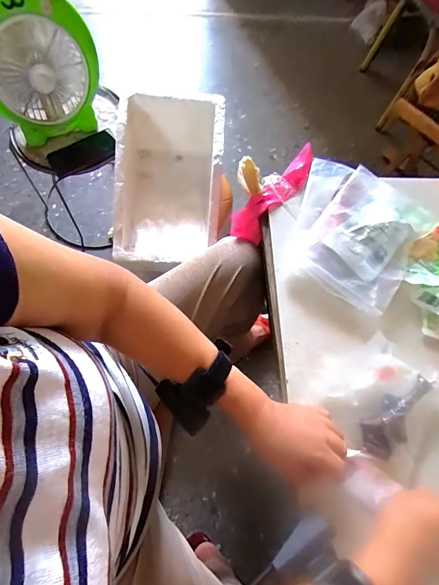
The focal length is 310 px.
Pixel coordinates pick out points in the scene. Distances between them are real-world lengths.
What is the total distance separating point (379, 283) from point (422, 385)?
13.5 centimetres

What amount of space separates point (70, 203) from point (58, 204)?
0.040m

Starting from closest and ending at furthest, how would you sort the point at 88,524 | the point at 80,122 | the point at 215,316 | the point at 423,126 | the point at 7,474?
1. the point at 7,474
2. the point at 88,524
3. the point at 215,316
4. the point at 80,122
5. the point at 423,126

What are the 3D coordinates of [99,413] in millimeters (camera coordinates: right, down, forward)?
(-91, 93, 220)

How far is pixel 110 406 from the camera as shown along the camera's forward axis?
0.236 metres

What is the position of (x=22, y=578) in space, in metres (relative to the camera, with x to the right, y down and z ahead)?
(-0.110, 0.161, 0.149)

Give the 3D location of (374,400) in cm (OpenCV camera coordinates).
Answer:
(18.2, 13.2, 38.2)

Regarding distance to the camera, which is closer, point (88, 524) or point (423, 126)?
point (88, 524)

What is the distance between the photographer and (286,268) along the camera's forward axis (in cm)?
45.2

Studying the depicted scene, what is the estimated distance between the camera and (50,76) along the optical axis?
625 millimetres

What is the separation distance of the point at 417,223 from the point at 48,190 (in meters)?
1.021

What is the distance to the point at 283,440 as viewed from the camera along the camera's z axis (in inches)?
12.47

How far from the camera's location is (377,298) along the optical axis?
43.0 centimetres

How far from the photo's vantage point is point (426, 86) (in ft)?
2.891

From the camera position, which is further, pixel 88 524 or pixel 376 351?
pixel 376 351

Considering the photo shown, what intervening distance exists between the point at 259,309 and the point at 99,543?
1.339ft

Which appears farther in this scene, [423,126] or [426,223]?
[423,126]

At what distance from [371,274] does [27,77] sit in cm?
73.1

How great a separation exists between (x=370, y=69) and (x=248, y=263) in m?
1.445

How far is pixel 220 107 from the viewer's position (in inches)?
26.73

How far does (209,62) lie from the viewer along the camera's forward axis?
1.484m

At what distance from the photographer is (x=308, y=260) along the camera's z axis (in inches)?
17.40

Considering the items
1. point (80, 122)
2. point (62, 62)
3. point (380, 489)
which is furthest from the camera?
point (80, 122)
